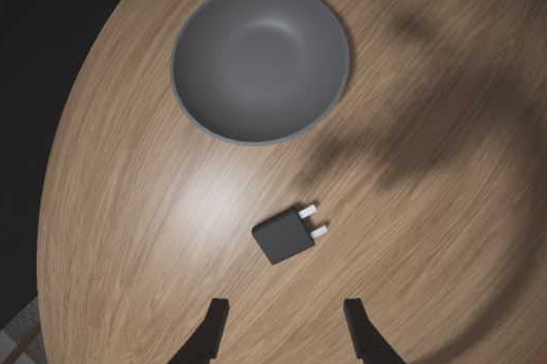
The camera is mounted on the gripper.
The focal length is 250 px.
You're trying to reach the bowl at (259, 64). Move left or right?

left

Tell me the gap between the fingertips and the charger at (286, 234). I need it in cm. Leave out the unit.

9.7

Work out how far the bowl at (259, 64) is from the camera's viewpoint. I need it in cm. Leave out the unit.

17.5

